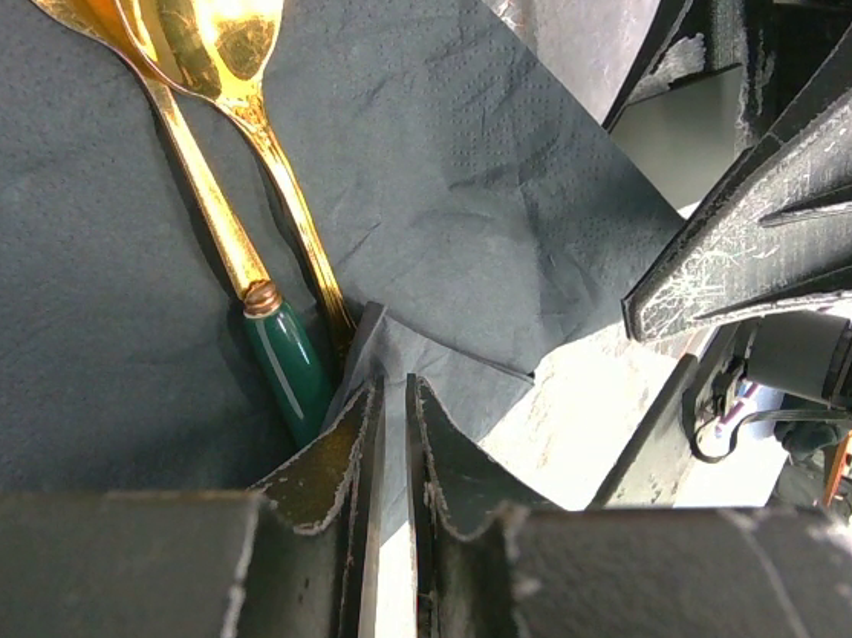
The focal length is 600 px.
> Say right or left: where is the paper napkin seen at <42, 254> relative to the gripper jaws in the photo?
Left.
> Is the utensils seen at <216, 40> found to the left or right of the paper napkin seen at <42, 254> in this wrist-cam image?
Right.
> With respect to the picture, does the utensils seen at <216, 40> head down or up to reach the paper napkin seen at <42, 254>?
Down.
